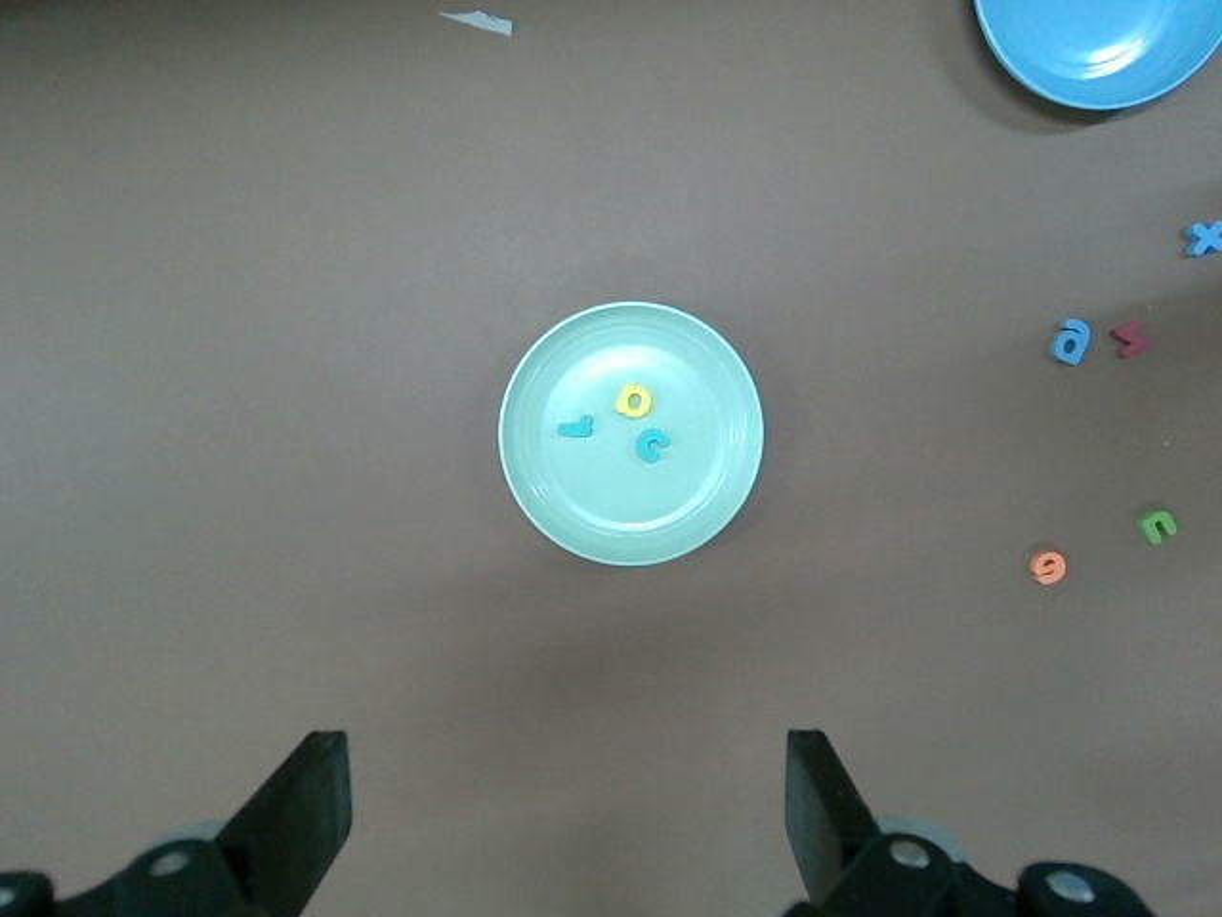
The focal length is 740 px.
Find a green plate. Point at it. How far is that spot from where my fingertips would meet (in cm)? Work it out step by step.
Where the fingertips would meet: at (570, 746), depth: about 16.4 cm
Green plate: at (625, 488), depth: about 57.5 cm
Ahead = object depth - fingertip depth = 57.5 - 16.4 = 41.1 cm
Right of the fingertips: about 1.7 cm
Down from the fingertips: about -4.6 cm
Distance = sqrt(ahead^2 + right^2 + down^2) = sqrt(41.1^2 + 1.7^2 + (-4.6)^2) = 41.4 cm
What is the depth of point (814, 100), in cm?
55.2
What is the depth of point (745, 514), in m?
0.588
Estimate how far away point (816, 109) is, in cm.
55.3
